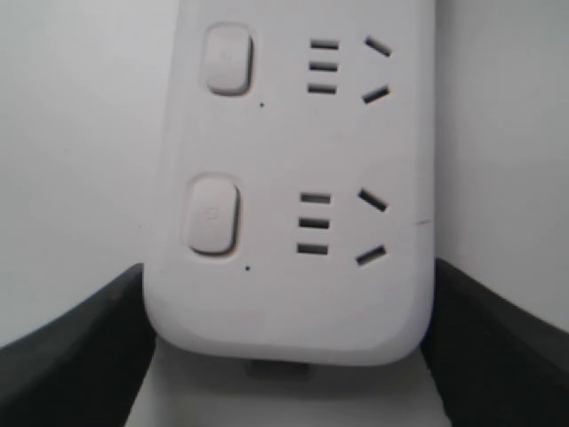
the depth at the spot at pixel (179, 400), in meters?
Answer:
0.127 meters
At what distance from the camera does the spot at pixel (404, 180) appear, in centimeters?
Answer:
10.4 centimeters
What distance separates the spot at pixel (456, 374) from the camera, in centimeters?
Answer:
8.6 centimeters
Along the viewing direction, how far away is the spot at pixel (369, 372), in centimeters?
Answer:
12.9 centimeters
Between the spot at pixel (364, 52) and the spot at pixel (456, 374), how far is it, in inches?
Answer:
3.0 inches
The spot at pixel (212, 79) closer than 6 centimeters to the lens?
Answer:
No
